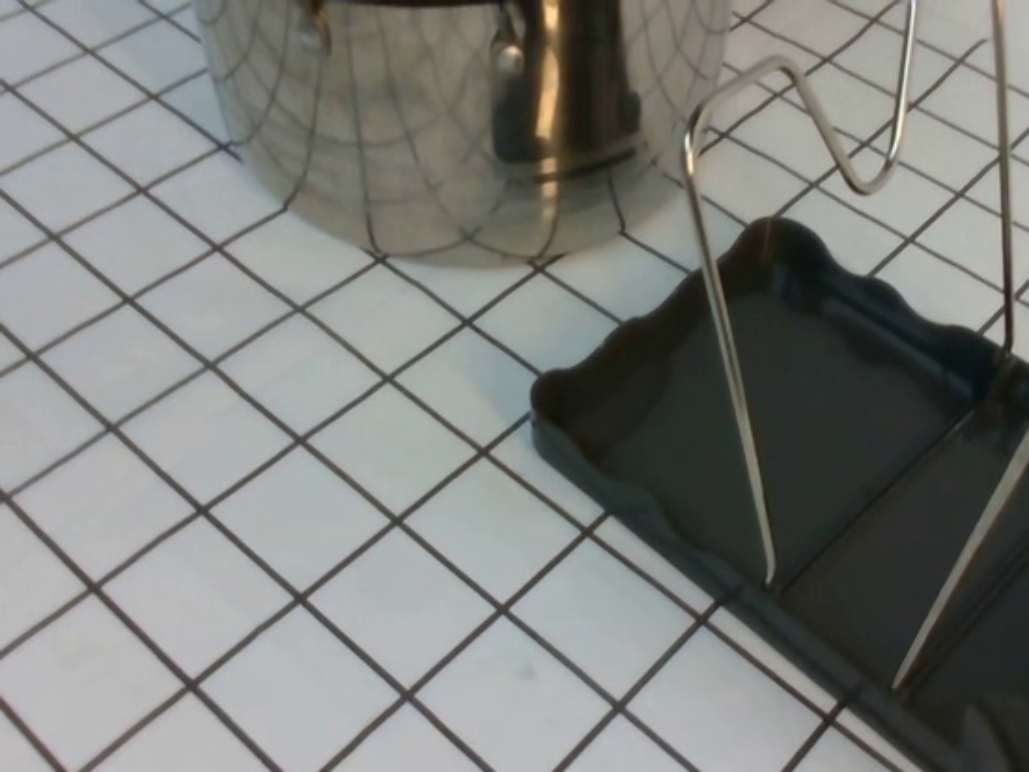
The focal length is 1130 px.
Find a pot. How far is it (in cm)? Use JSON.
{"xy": [430, 131], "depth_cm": 38.5}
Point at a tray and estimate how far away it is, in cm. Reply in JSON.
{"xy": [656, 419], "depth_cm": 40.3}
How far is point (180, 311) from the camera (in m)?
0.423
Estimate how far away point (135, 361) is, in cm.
40.8
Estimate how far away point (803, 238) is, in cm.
44.4
